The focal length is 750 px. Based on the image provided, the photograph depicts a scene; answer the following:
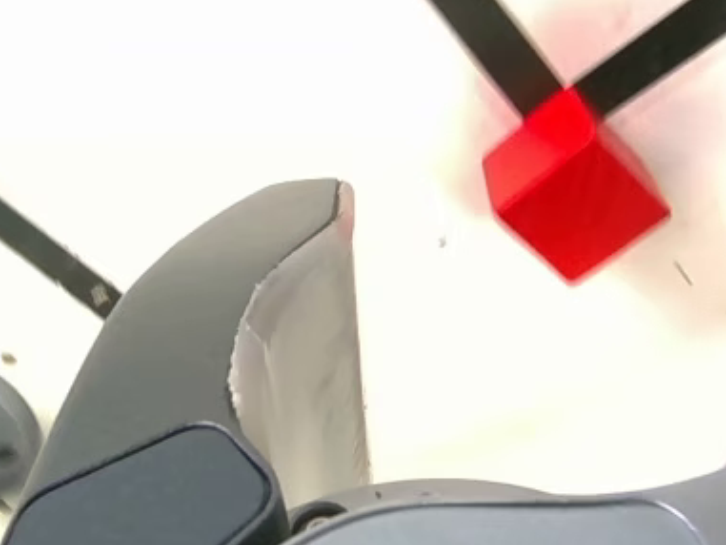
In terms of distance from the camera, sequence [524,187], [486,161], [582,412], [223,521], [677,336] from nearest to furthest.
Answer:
[223,521] → [524,187] → [486,161] → [677,336] → [582,412]

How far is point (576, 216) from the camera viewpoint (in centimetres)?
23.3

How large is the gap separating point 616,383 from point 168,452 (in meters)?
0.29

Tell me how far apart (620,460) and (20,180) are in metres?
0.29

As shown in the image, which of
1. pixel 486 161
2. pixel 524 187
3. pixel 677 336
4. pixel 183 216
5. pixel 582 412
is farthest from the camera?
pixel 582 412

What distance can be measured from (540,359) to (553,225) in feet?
0.33

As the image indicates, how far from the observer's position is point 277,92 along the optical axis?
257 mm

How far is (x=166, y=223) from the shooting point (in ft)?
0.95

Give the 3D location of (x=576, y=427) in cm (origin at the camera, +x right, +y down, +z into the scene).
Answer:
(9.7, 7.1, 34.3)

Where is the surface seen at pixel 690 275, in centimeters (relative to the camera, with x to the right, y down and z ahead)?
(12.8, 0.1, 29.3)

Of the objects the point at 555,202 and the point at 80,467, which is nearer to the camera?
the point at 80,467

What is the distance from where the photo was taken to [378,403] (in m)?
0.34

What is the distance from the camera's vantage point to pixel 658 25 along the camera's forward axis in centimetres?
23.9

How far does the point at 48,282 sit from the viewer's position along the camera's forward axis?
30.9 centimetres

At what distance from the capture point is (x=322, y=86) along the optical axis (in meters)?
0.26

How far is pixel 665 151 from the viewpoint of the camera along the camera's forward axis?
263 millimetres

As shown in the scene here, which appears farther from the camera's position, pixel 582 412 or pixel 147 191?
pixel 582 412

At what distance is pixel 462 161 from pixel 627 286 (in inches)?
3.45

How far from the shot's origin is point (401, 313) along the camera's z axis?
1.016 ft

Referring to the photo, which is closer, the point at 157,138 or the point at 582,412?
the point at 157,138

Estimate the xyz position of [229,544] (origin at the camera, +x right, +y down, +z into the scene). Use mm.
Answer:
(-11, 23, 63)

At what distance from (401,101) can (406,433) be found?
16.3cm

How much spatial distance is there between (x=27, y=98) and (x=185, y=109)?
0.189ft
